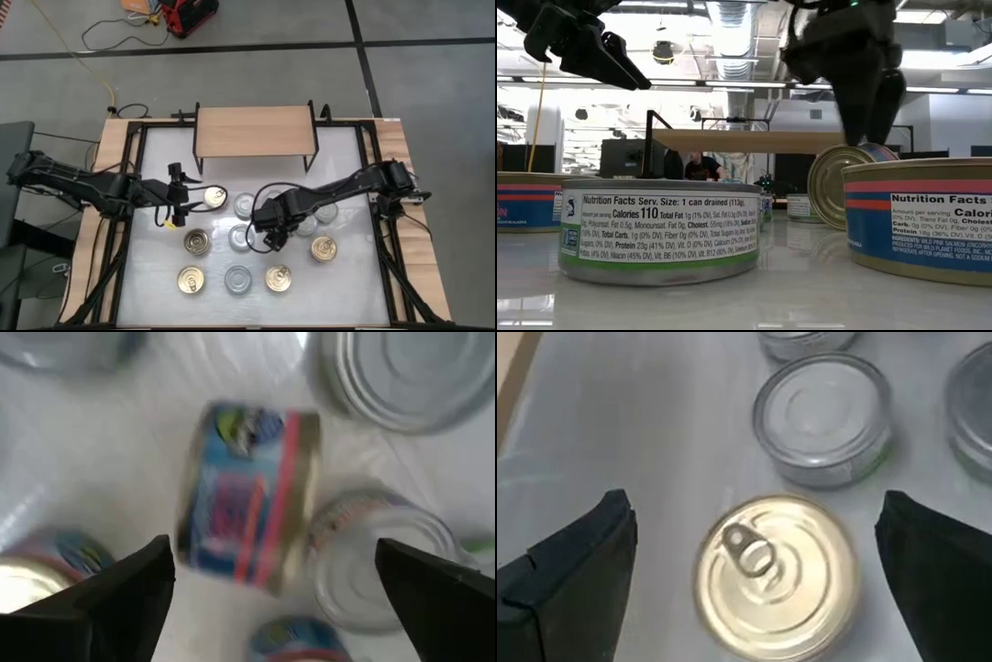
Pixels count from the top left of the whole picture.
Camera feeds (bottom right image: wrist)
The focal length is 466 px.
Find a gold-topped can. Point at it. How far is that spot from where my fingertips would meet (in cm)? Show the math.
Where the fingertips would meet: pixel (755, 518), depth ≈ 11.0 cm
Gold-topped can: pixel (777, 579), depth ≈ 22.3 cm
Forward = object depth - fingertip depth = 22.3 - 11.0 = 11.3 cm
Right of the fingertips ≈ 2.1 cm
Down from the fingertips ≈ 5.0 cm
Total distance = √(forward² + right² + down²) = √(11.3² + 2.1² + 5.0²) = 12.5 cm
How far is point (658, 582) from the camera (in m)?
0.297
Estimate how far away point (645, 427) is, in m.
0.377
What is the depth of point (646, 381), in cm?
40.8
